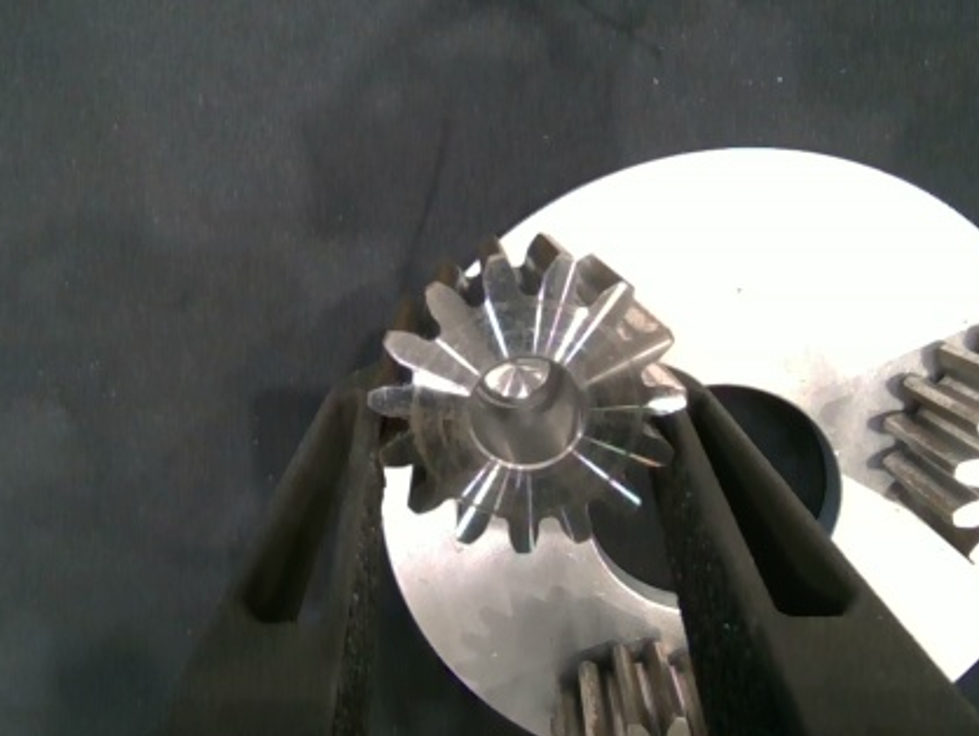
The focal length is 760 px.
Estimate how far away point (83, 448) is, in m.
0.17
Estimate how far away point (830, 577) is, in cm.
8.0
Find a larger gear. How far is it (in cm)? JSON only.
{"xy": [537, 387], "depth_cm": 10.3}
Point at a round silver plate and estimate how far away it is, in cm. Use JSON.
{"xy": [809, 268], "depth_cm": 13.9}
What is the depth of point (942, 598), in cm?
15.7
